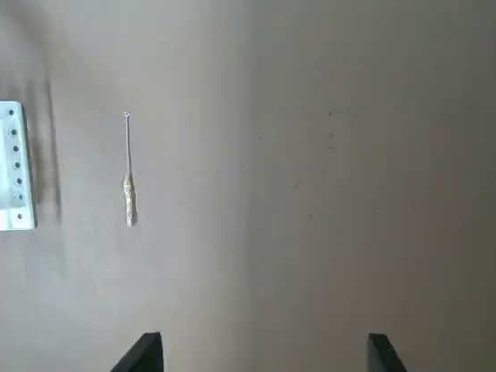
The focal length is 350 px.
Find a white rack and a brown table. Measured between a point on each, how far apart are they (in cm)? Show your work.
White rack: pixel (13, 166), depth ≈ 58.4 cm
Brown table: pixel (376, 159), depth ≈ 58.3 cm
Offset in the image plane ≈ 61.2 cm
Depth offset = 58.4 − 58.3 = 0.1 cm
Distance = √(offset in the image plane² + depth offset²) = √(61.2² + 0.1²) = 61.2 cm
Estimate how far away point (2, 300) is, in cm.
63.7
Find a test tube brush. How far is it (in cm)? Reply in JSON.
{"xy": [128, 170], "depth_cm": 59.9}
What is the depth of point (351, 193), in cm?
59.2
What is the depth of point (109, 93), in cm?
58.3
